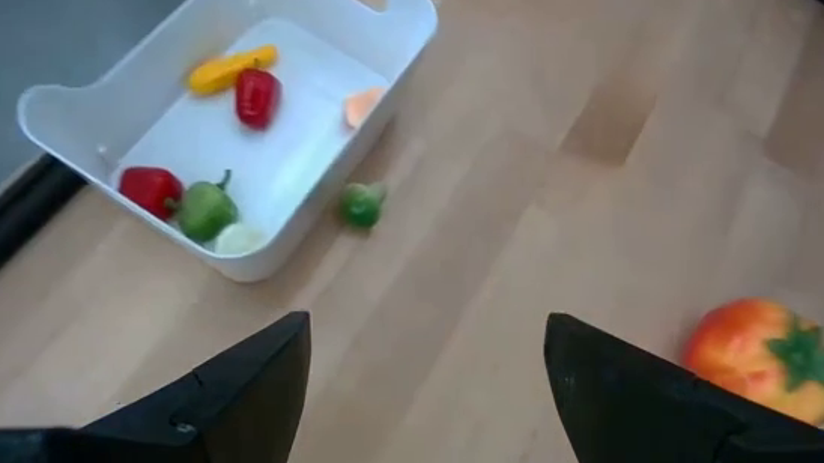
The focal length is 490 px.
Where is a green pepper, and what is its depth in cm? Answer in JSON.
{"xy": [363, 196], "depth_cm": 30.4}
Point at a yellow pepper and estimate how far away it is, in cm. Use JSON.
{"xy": [212, 77], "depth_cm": 31.8}
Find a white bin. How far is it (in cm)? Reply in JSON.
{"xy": [122, 122], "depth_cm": 29.3}
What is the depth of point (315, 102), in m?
0.340
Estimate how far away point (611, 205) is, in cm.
35.2
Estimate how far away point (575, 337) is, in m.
0.092
